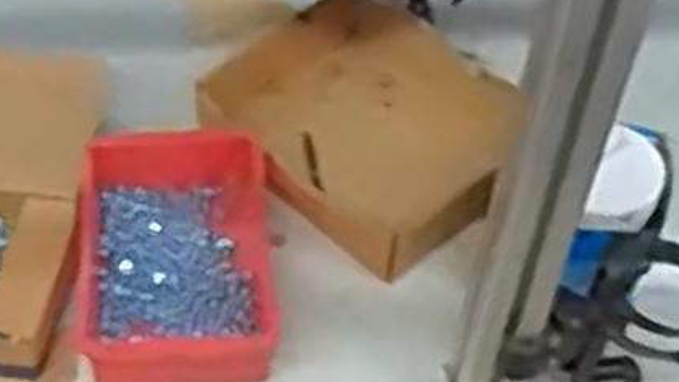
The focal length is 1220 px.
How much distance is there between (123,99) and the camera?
1.061 metres

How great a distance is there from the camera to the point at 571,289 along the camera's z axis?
2.546 feet

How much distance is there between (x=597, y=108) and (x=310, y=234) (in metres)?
0.335

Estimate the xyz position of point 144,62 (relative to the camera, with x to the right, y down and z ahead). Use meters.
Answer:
(-0.170, -0.113, 1.062)

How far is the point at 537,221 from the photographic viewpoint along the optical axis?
2.223 ft

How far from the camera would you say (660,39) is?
1.034m

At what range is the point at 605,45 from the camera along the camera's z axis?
0.590 meters

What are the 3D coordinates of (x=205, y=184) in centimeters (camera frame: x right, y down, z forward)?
(-10.2, -0.5, 93.6)

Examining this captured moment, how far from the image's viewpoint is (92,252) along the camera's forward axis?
846mm

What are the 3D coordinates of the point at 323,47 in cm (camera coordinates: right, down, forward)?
(-1.4, -11.8, 102.4)

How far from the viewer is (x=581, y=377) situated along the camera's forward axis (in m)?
0.835

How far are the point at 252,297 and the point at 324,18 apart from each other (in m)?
0.277

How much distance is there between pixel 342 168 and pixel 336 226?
0.112 metres

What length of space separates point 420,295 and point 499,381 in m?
0.102

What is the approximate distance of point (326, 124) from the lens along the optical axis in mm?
1000

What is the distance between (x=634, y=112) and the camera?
0.969 metres

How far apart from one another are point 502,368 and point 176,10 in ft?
1.656

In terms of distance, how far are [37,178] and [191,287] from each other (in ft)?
0.464
